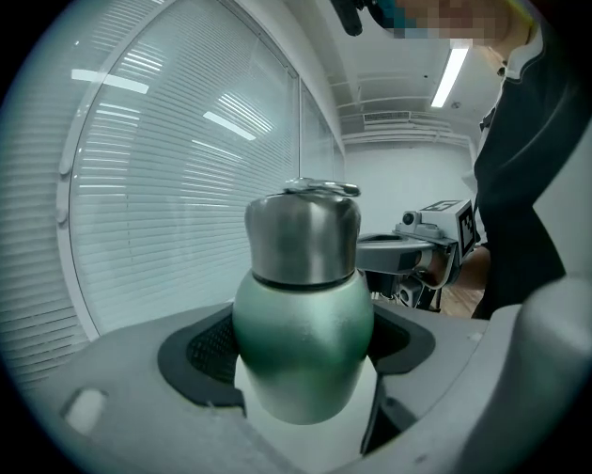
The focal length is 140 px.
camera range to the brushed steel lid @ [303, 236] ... 7 cm
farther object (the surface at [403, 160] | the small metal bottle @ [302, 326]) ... the surface at [403, 160]
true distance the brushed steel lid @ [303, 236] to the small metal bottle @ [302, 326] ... 5 cm
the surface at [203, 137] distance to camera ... 39 cm
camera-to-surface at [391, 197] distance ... 263 cm
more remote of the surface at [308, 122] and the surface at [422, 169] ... the surface at [422, 169]
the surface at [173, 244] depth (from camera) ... 35 cm
